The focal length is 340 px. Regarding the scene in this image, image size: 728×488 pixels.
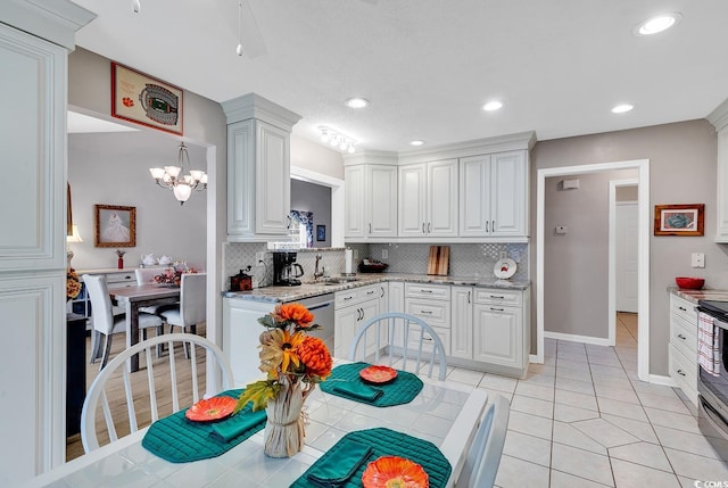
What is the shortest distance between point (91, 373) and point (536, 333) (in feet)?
15.3

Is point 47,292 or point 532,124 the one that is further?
point 532,124

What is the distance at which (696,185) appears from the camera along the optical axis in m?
3.12

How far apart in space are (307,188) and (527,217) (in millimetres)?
4306

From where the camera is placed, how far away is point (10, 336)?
146cm

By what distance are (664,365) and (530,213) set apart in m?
1.87

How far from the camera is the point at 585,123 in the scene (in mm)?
3221

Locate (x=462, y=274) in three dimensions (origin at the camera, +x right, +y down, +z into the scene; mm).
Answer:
(1219, 380, 4262)

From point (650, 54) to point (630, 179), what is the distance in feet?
9.72

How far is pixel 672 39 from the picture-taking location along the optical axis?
189 centimetres

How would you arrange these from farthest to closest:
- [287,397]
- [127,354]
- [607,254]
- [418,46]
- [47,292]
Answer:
[607,254]
[418,46]
[47,292]
[127,354]
[287,397]

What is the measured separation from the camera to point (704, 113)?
9.71 ft

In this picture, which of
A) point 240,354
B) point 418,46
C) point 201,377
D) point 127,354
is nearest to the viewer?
point 127,354

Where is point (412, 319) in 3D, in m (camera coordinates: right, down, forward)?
(0.26, 0.41, 1.87)

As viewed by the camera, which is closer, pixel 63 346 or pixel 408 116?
pixel 63 346

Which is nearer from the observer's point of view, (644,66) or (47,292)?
(47,292)

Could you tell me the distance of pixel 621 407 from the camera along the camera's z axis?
2.78 m

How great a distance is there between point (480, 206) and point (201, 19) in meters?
3.05

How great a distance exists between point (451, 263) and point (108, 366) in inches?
147

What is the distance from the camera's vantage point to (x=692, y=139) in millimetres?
3141

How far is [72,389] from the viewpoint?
232 cm

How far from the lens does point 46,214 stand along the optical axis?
1584mm

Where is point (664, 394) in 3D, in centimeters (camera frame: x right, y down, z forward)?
(264, 132, 302)
